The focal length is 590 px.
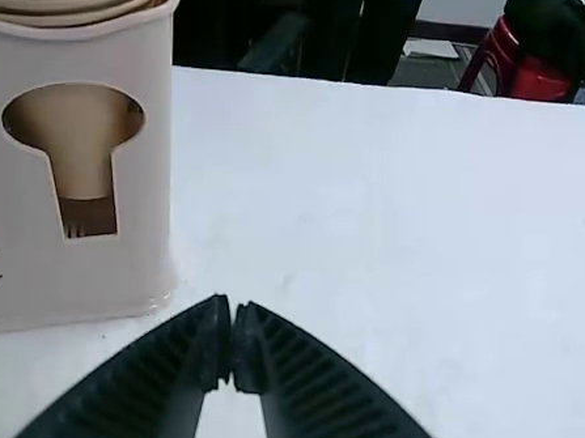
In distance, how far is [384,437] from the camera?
0.296 ft

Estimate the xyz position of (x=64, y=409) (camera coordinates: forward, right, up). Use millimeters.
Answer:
(92, -36, -30)

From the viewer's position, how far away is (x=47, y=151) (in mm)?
214

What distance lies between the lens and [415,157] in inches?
17.51

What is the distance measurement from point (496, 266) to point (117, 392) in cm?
31.8

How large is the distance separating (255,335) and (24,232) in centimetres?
15.7

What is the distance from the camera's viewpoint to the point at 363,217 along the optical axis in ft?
1.277

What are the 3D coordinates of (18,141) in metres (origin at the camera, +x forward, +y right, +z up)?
(0.209, -0.099, 0.028)

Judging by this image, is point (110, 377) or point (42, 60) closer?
point (110, 377)

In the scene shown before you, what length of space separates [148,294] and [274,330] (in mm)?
190

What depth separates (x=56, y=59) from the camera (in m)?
0.185

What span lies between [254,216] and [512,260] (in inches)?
6.39

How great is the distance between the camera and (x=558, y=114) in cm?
51.3

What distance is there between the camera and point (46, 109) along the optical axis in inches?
7.89

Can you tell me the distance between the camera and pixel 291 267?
0.348m

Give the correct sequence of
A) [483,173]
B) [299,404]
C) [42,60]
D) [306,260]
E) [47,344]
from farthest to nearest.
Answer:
[483,173] > [306,260] > [47,344] > [42,60] > [299,404]

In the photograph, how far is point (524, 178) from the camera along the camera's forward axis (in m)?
0.444

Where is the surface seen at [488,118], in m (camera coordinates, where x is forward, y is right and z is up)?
(0.493, 0.157, 0.081)

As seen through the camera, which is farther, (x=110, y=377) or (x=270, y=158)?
(x=270, y=158)

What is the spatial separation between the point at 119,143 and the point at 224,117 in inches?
9.25

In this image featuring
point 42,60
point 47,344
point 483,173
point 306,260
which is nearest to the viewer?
point 42,60

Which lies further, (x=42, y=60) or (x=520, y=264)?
(x=520, y=264)

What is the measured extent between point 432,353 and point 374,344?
0.030 meters
